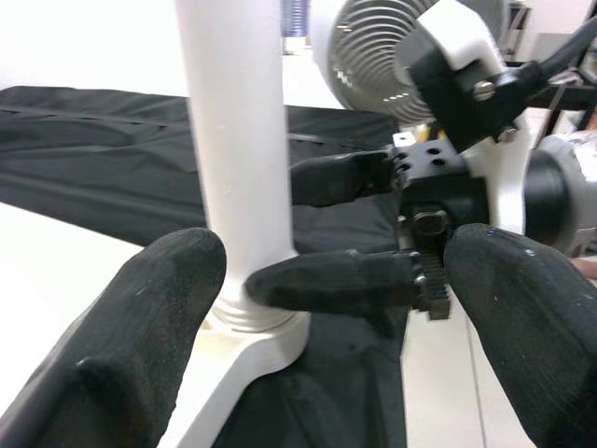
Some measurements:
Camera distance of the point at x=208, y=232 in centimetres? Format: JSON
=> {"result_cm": 9.7}
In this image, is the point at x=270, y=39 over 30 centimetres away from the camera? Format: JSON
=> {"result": false}
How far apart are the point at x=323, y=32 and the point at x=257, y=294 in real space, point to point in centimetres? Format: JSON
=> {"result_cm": 51.3}
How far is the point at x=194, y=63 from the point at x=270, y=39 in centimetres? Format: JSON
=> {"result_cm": 3.0}
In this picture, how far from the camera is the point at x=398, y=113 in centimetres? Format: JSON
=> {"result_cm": 65.9}
